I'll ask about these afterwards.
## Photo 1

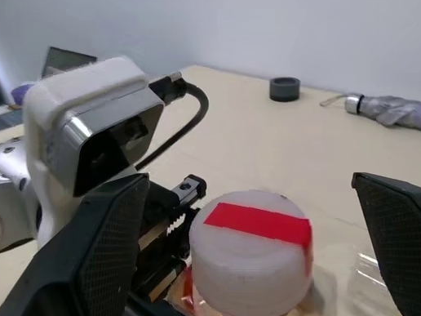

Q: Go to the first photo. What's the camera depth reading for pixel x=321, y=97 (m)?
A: Maybe 0.69 meters.
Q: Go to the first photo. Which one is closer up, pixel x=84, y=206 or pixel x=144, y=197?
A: Pixel x=84, y=206 is in front.
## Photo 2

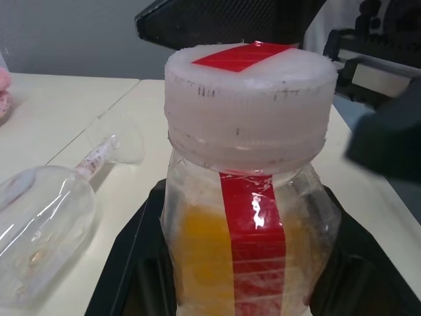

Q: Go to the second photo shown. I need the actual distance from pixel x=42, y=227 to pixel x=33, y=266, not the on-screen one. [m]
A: 0.03 meters or so.
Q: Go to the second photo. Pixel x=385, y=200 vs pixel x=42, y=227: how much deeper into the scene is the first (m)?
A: Around 0.08 meters deeper.
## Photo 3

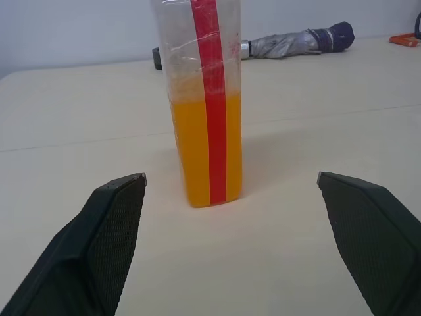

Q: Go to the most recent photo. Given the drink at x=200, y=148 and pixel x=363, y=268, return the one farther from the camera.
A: The drink at x=200, y=148 is further.
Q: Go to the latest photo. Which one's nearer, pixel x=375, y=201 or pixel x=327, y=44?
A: Pixel x=375, y=201 is closest.
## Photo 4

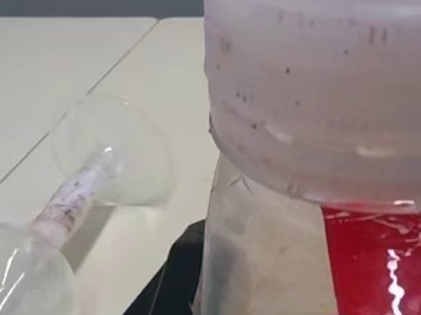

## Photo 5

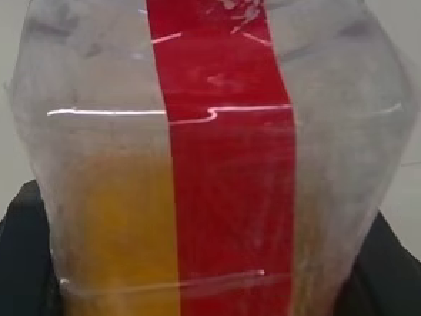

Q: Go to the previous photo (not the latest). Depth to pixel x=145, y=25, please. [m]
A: Approximately 0.62 meters.
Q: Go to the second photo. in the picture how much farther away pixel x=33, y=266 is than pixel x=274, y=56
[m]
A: I'd say 0.13 meters.
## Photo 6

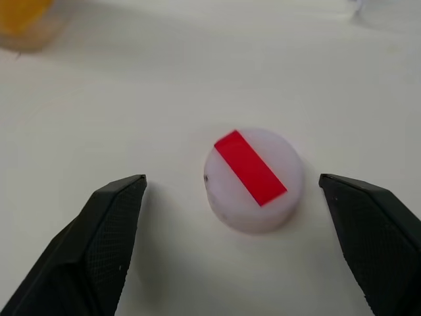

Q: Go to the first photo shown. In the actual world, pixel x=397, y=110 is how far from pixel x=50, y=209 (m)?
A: Close to 0.55 meters.
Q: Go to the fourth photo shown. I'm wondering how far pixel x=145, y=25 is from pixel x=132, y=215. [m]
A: roughly 0.34 meters
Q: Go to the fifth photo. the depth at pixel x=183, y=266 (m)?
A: Roughly 0.06 meters from the viewpoint.
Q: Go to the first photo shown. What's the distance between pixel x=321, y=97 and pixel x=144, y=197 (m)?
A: Somewhere around 0.66 meters.
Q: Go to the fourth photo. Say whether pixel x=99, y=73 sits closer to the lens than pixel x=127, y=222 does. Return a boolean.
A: false
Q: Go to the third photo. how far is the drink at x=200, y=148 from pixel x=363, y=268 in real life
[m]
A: Close to 0.12 meters.
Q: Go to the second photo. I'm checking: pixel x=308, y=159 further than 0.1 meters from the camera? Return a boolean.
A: false
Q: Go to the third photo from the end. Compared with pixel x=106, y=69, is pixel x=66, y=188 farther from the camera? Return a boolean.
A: false
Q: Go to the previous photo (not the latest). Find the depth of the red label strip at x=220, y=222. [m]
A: Roughly 0.06 meters from the viewpoint.
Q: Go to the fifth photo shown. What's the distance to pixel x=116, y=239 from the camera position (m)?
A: Roughly 0.06 meters.
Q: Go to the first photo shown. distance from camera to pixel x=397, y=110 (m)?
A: The camera is 0.53 meters from pixel x=397, y=110.
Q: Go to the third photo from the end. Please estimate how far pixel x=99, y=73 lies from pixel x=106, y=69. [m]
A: Straight line: 0.01 meters.
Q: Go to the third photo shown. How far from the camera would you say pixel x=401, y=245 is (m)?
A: The depth is 0.06 meters.
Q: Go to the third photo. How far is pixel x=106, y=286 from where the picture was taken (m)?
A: Approximately 0.07 meters.
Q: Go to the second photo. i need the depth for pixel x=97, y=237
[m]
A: About 0.23 meters from the camera.
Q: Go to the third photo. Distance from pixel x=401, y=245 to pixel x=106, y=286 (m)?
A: It's about 0.07 meters.
